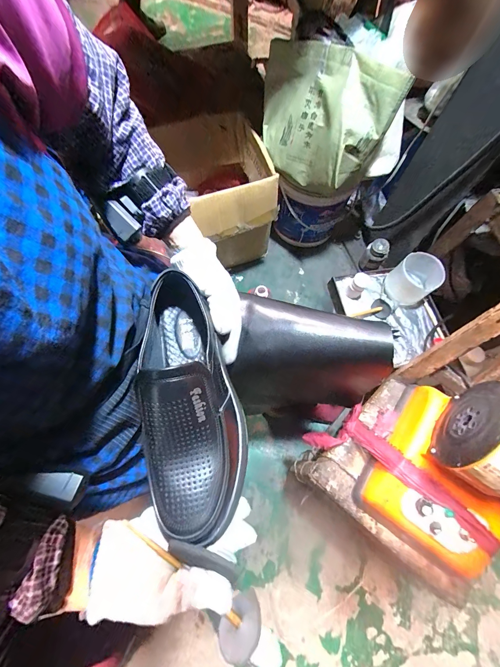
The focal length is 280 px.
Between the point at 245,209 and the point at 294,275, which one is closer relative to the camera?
the point at 245,209

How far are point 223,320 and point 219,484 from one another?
7.61 inches

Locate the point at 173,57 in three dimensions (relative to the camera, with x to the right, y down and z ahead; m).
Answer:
(-0.235, -0.842, 0.856)

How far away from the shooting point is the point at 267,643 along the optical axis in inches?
25.13

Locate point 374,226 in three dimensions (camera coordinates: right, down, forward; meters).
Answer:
(0.399, -0.343, 0.899)

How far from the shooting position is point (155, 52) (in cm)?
84.2

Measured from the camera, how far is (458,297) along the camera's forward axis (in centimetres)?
81.5

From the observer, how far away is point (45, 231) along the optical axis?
0.605 ft

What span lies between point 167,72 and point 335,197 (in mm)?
640

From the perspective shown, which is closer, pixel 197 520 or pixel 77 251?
pixel 77 251

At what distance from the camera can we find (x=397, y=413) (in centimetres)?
51.2

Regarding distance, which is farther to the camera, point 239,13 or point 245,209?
point 239,13

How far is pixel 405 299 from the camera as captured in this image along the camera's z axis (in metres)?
0.625

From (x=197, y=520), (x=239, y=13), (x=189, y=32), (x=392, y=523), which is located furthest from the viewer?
(x=189, y=32)

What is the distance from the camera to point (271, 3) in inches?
57.36

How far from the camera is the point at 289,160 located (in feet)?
2.319

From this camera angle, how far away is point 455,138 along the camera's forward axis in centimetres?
60.1

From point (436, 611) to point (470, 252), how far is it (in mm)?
896

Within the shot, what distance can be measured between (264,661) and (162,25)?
273.2cm

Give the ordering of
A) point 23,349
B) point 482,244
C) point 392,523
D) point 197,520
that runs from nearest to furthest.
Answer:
1. point 23,349
2. point 197,520
3. point 392,523
4. point 482,244

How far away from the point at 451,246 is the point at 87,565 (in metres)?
0.763

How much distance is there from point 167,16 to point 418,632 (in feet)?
9.234

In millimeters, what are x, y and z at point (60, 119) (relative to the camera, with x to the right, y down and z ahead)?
(-158, -179, 234)
